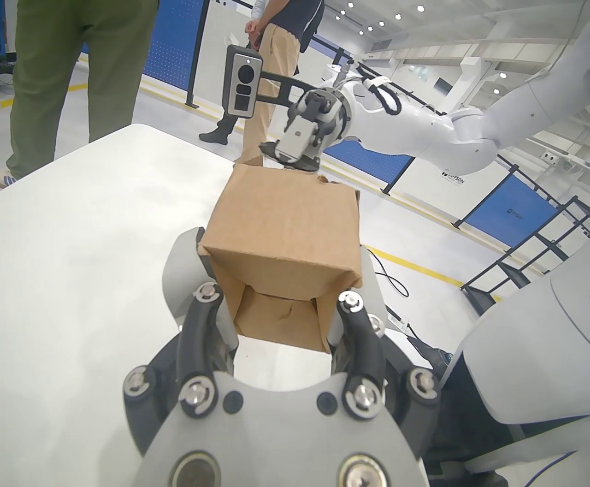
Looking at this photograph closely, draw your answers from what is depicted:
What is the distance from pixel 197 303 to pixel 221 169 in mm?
515

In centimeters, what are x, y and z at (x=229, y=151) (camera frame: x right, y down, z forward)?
(-51.3, -93.5, 213.3)

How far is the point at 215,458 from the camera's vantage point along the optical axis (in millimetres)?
47

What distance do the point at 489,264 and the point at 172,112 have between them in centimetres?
438.3

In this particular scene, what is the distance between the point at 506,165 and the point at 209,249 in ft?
14.80

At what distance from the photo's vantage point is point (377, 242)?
208.5 centimetres

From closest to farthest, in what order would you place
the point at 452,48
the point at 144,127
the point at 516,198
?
the point at 144,127 → the point at 516,198 → the point at 452,48

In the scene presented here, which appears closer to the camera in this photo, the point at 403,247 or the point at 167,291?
the point at 167,291

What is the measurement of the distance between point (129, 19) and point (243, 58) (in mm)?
743

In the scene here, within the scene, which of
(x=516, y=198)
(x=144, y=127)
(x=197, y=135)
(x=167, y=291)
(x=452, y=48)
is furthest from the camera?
(x=452, y=48)

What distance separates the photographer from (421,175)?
316.4 centimetres

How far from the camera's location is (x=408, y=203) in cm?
334.0

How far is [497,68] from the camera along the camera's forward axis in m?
3.42

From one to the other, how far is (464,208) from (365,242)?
2691mm

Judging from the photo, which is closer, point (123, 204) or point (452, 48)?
point (123, 204)

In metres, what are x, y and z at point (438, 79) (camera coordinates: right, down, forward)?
(3.180, -3.417, 4.202)

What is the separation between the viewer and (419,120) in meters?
0.31

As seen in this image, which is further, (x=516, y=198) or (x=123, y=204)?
(x=516, y=198)

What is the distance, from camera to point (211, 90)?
2559 mm

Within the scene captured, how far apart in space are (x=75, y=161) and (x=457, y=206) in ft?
14.62

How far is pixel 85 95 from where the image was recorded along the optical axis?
183.8 centimetres

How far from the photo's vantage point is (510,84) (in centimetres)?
365.5

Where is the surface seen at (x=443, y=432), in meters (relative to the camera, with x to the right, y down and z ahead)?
(0.413, 0.474, 0.520)
